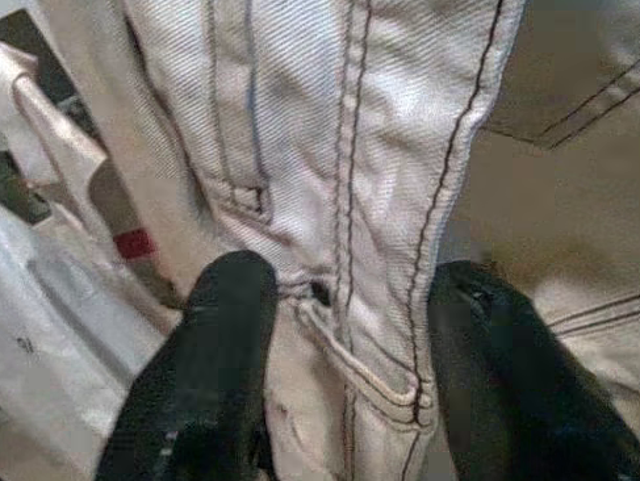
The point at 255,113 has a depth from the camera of 10.9 cm.
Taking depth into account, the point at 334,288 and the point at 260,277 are 3.4 cm apart.
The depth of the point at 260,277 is 9.1 cm.
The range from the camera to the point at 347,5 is 9.0 cm.
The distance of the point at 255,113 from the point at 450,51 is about 4.4 cm.
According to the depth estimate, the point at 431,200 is 8.9 cm from the camera.
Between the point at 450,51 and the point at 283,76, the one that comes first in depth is the point at 450,51.
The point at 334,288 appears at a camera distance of 12.2 cm.
